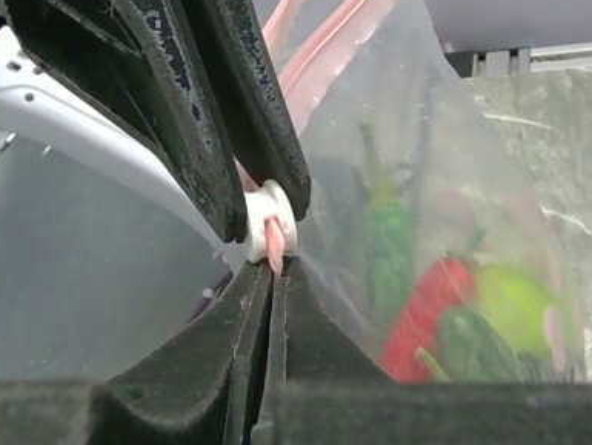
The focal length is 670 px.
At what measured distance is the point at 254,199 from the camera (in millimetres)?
134

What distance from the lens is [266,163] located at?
134 mm

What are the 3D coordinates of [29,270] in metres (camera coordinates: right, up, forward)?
(-0.258, -0.046, 0.650)

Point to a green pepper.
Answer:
(388,242)

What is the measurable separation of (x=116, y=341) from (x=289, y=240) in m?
0.47

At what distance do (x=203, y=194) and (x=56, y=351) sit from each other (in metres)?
0.50

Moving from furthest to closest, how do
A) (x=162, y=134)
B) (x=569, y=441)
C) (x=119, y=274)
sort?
(x=119, y=274) → (x=162, y=134) → (x=569, y=441)

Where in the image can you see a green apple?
[517, 305]

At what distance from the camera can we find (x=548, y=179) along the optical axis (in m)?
0.51

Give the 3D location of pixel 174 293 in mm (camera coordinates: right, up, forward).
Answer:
(-103, -59, 570)

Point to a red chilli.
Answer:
(425, 308)

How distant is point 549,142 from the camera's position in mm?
529

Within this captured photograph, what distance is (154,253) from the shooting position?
0.60 meters

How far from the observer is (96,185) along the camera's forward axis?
683mm

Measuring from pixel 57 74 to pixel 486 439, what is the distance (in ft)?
0.49

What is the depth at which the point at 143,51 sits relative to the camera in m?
0.12

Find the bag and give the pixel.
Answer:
(475, 127)

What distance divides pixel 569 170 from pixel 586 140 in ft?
0.10

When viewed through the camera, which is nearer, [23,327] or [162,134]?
[162,134]

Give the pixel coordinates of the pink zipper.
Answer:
(349, 20)

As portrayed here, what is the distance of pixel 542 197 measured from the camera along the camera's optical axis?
0.51 metres

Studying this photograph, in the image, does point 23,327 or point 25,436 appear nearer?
point 25,436
